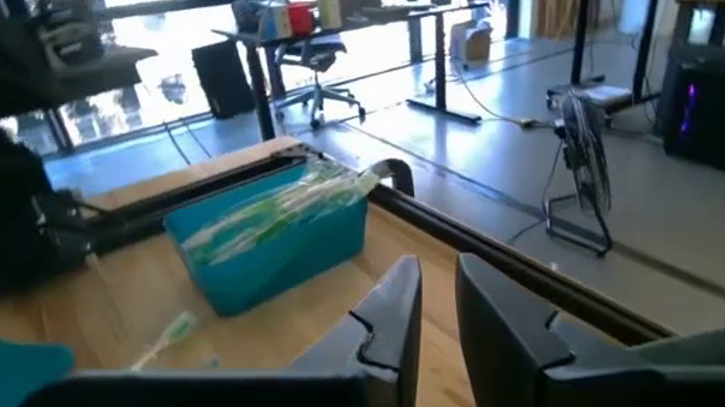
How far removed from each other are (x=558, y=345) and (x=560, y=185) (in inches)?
93.96

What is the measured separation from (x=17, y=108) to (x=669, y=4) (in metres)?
3.477

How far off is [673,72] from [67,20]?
9.354ft

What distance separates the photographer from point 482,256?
18.53 inches

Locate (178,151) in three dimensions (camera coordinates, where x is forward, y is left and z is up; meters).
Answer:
(3.052, 1.177, 0.335)

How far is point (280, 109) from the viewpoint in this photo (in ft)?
11.654

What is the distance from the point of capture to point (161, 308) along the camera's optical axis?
1.518ft

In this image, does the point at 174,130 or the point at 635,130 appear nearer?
the point at 635,130

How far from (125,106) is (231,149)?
0.905m

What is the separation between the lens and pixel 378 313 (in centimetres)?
7.4

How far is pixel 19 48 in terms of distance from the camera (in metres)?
0.343

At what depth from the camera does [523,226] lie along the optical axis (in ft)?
6.519

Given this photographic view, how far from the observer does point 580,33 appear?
10.161ft

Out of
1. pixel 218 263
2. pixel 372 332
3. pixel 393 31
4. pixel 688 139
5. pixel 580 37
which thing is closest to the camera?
pixel 372 332

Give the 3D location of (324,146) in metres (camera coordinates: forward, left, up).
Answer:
(3.019, 0.241, 0.375)

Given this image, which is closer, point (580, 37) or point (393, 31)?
point (580, 37)

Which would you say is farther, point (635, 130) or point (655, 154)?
point (635, 130)

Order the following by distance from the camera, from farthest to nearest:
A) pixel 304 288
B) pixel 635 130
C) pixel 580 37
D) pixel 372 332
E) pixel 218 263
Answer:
1. pixel 580 37
2. pixel 635 130
3. pixel 304 288
4. pixel 218 263
5. pixel 372 332

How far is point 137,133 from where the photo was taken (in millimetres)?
3371

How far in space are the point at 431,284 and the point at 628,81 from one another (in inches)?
139.46

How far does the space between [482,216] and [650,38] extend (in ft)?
5.492

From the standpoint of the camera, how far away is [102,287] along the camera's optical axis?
50.3 cm

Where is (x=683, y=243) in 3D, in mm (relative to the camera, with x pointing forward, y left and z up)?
(1768, -1314, -167)
